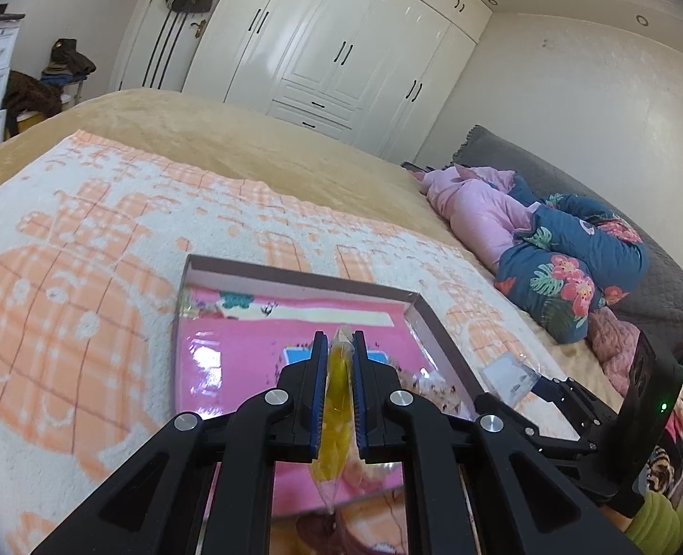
In camera coordinates, point (x=271, y=78) has a depth of 79.2 inches.
The camera is separated from point (x=537, y=210) by 29.5 inches.
In the real scene, the shallow box at (x=438, y=344) and point (x=202, y=234) are separated by 13.1 inches, point to point.
